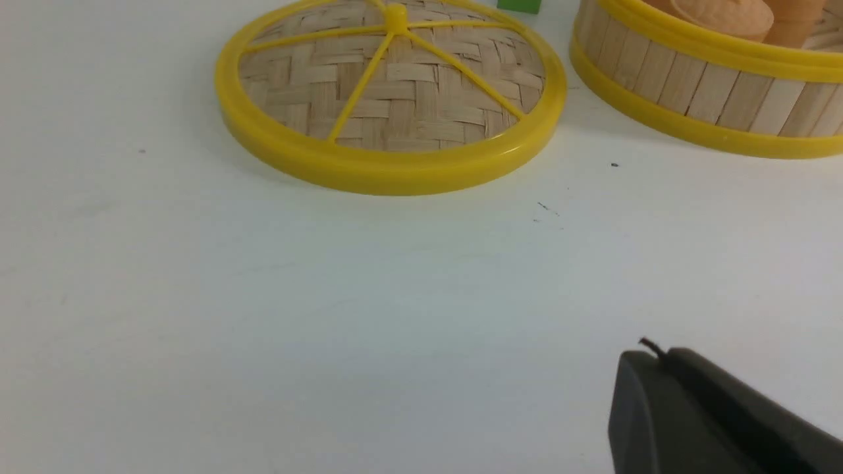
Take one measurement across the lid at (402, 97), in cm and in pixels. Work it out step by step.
Actual size ~ 20.2 cm
Opposite edges: (220, 97), (563, 97)
Apparent size = 563 - 220 = 343 px
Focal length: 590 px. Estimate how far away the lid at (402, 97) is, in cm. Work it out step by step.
Distance from the camera = focal length * actual size / apparent size = 590 * 20.2 / 343 = 34.7 cm
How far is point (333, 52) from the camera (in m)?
0.36
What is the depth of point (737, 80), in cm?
33.4
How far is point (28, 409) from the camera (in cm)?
21.5
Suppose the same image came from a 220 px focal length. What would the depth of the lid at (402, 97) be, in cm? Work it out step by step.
Distance from the camera = focal length * actual size / apparent size = 220 * 20.2 / 343 = 13.0 cm
